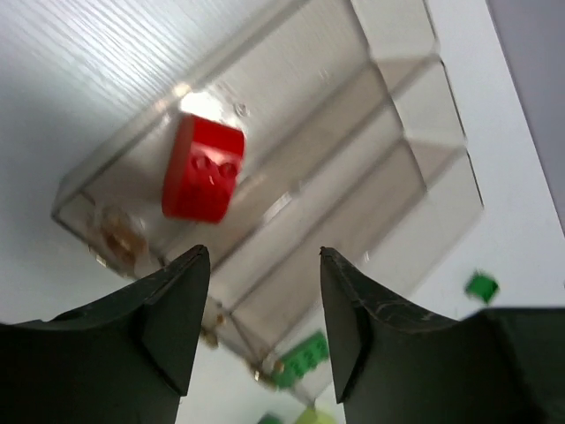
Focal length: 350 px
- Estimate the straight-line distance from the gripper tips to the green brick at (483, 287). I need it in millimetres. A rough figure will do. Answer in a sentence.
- The fingertips are 405 mm from the green brick at (483, 287).
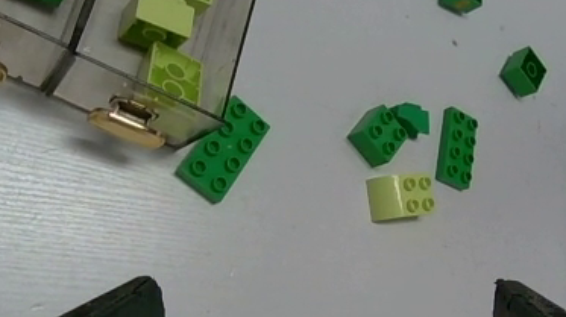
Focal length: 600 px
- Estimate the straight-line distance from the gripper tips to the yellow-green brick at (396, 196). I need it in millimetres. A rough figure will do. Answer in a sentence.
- The fingertips are 293 mm from the yellow-green brick at (396, 196).
